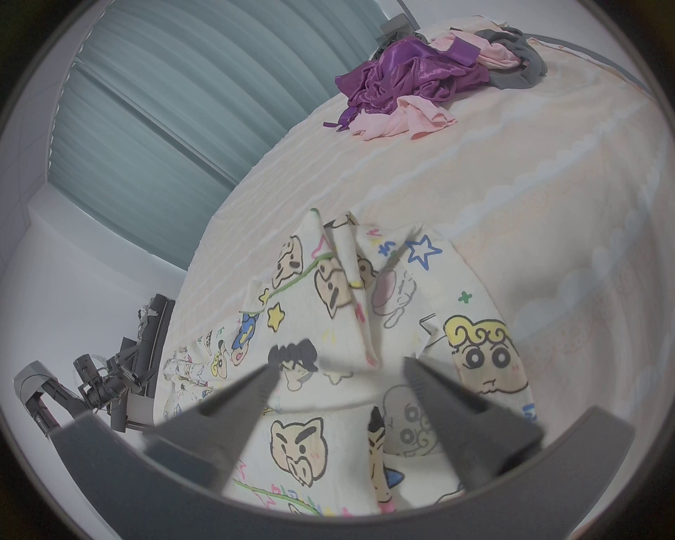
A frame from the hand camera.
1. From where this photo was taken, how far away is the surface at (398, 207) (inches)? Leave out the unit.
6
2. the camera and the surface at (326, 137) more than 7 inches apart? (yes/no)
yes
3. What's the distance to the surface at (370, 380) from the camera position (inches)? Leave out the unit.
4
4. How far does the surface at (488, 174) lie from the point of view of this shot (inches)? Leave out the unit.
4
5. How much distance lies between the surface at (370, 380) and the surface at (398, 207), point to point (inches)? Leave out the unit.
5
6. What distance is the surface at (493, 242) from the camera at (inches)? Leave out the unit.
4
